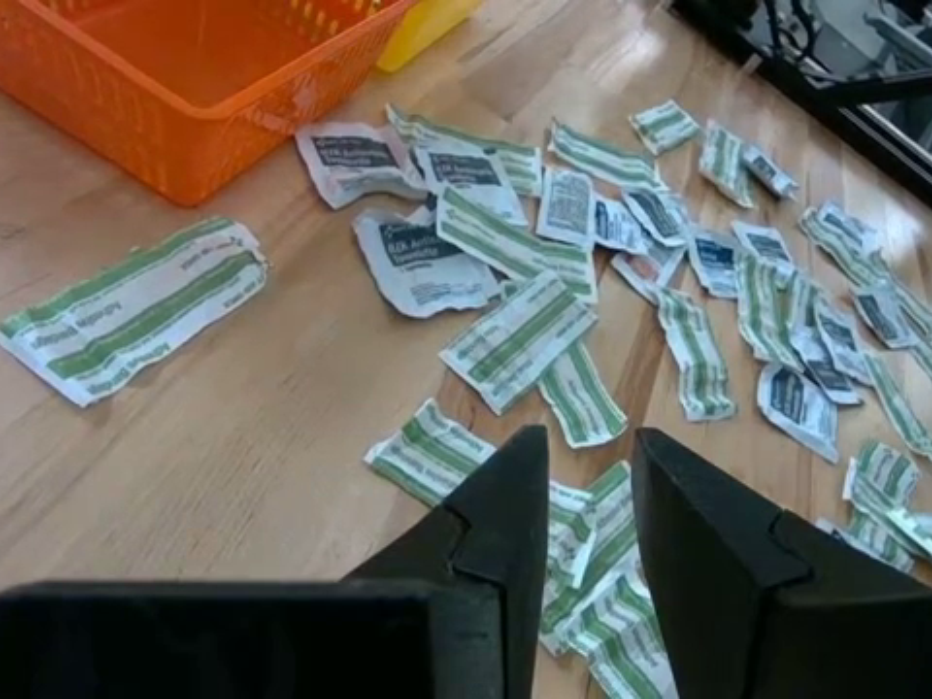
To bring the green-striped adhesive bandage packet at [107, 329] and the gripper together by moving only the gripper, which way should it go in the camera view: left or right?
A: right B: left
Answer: B: left
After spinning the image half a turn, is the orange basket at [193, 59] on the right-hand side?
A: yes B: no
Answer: A: yes
